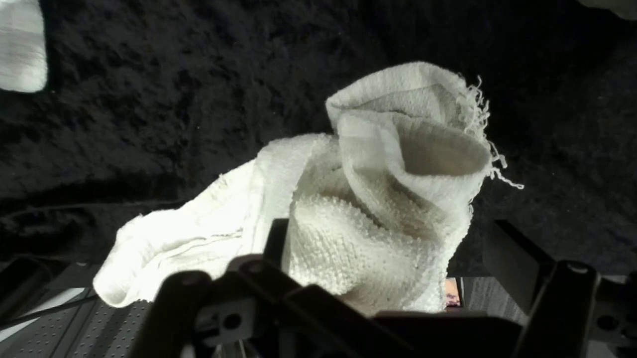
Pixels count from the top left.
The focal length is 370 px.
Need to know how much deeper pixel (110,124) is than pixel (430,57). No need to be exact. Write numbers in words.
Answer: four centimetres
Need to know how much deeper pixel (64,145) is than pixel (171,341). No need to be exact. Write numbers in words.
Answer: eighteen centimetres
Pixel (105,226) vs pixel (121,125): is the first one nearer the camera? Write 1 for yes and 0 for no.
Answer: 0
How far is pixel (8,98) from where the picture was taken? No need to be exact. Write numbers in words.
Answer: twenty-four centimetres
